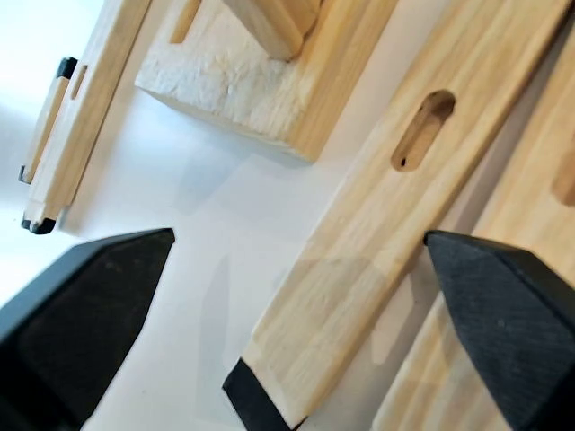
Input: Is the pale slotted leg at pixel 359,260 at less than 50 mm from the camera?
Output: No.
Input: In terms of depth, which comes first from the camera: the point at 92,277 or the point at 221,199?
Output: The point at 92,277.
Input: In this picture, how far from the camera is the point at 310,75? [mm]
Output: 117 mm.
Input: depth from camera for the point at 187,202
[mm]
Output: 174 mm.
Input: What's the range from the camera to the point at 282,388? [mm]
Output: 108 mm.
Input: Compute the depth of the point at 535,155 in camera coordinates. [mm]
Output: 86 mm.
Input: How far do you reckon the pale slotted leg at pixel 359,260 is from the point at 221,199? [mm]
Output: 94 mm.
